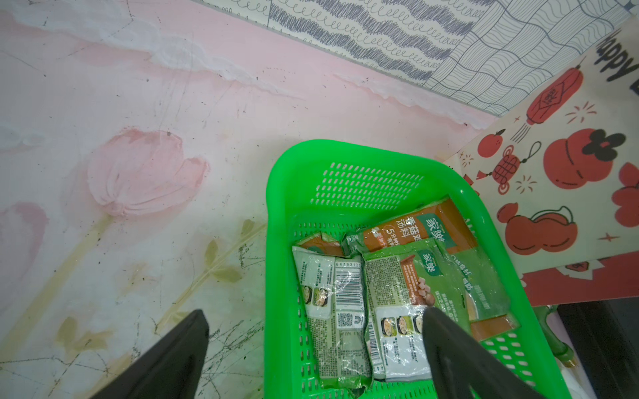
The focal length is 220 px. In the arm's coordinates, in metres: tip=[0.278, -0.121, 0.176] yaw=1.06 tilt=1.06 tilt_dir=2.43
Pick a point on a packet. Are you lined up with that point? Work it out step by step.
Packet: pixel (329, 276)
Going straight down, the gripper lands at: (283, 328)
Error right in the image ≈ 0.061 m
Error up in the image ≈ 0.049 m
Image right, in the arm's axes = (cos(yaw), sin(yaw)) = (cos(1.06), sin(1.06)) = (0.489, 0.872)
Image up, in the arm's axes = (-sin(yaw), cos(yaw)) = (-0.872, 0.489)
Move = error right · image right + error up · image up = 0.061 · (0.489, 0.872) + 0.049 · (-0.872, 0.489) = (-0.013, 0.077) m
Goal = tip + move = (0.278, -0.121) + (-0.013, 0.077) = (0.265, -0.044) m
Length of the move = √((-0.013)² + 0.077²) = 0.078 m
Lined up (within 0.02 m)? 0.078 ≥ 0.02, so no
